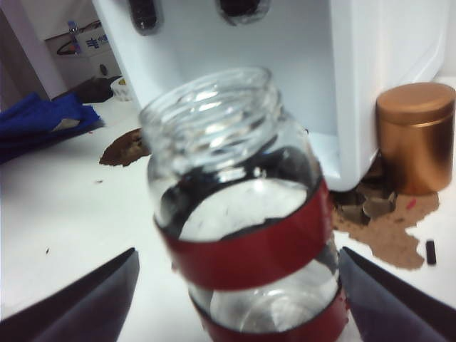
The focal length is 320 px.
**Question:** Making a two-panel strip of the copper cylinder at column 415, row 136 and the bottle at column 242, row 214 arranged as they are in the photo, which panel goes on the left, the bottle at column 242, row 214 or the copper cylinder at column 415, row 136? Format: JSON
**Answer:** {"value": "the bottle"}

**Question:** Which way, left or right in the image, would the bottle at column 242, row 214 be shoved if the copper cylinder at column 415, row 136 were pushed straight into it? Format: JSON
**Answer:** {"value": "left"}

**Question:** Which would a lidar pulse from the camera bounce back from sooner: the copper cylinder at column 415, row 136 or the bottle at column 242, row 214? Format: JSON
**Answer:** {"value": "the bottle"}

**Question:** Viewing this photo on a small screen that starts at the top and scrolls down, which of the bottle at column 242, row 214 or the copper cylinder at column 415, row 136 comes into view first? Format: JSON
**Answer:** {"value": "the copper cylinder"}

